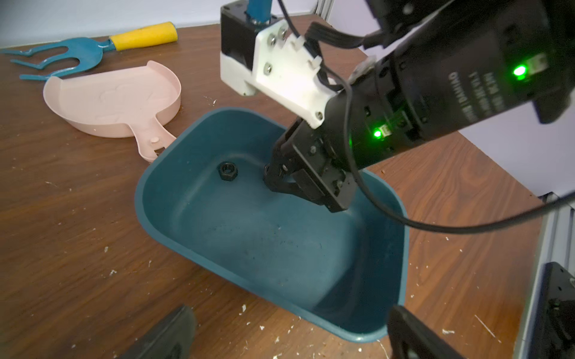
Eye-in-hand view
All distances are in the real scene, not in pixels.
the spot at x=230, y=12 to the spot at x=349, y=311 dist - 260 millimeters
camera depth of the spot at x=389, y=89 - 108 millimeters
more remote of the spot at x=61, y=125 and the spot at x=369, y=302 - The spot at x=61, y=125
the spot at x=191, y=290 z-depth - 196 millimeters
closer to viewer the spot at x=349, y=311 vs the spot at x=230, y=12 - The spot at x=230, y=12
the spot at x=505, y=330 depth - 262 millimeters
